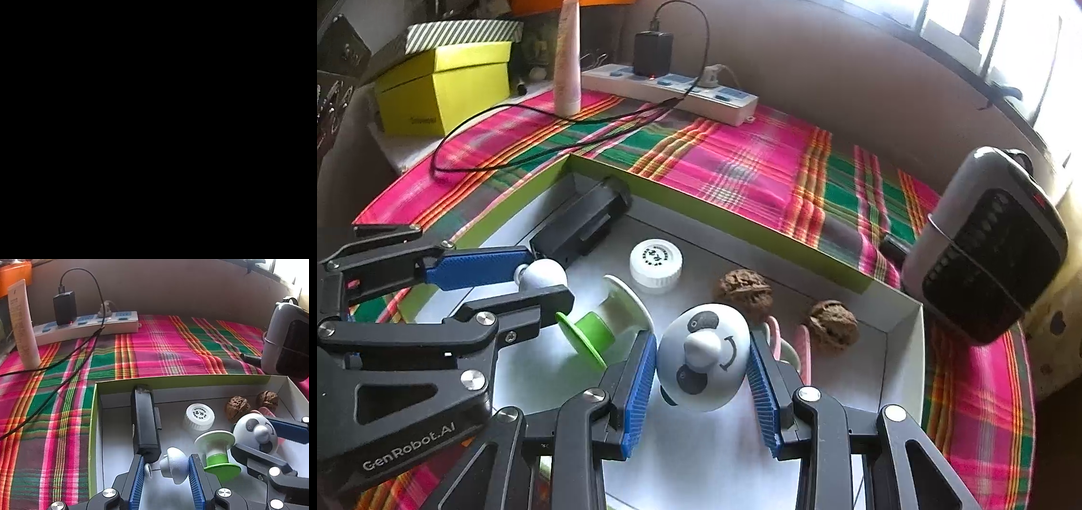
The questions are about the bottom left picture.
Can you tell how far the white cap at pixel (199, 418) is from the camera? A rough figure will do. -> Close to 15 cm.
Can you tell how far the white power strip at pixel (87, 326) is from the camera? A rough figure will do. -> Close to 31 cm.
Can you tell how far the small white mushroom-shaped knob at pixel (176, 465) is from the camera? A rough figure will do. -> Close to 10 cm.
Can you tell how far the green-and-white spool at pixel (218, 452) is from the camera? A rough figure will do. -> Close to 11 cm.
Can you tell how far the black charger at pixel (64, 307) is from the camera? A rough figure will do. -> Close to 30 cm.
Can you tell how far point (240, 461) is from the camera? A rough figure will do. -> Close to 12 cm.
